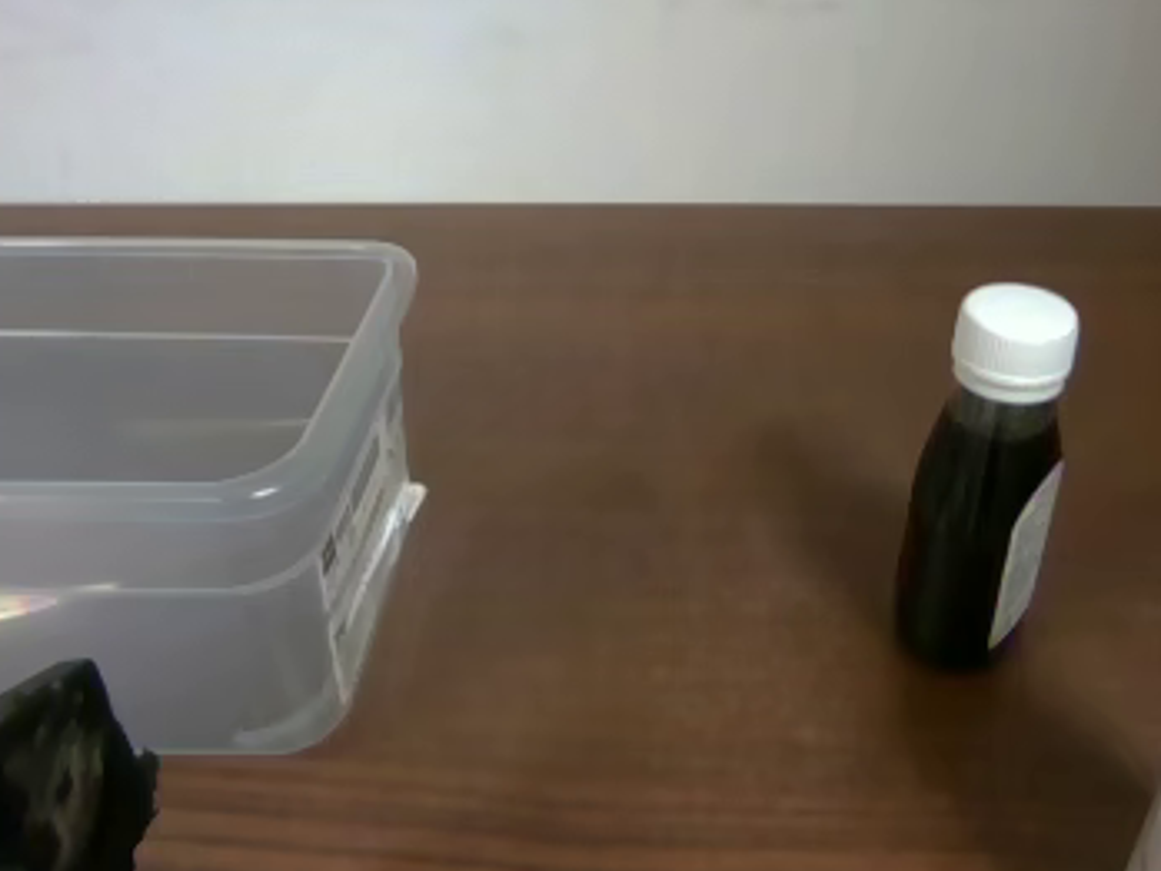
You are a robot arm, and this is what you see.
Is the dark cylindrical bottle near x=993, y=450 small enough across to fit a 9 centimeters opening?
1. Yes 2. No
1

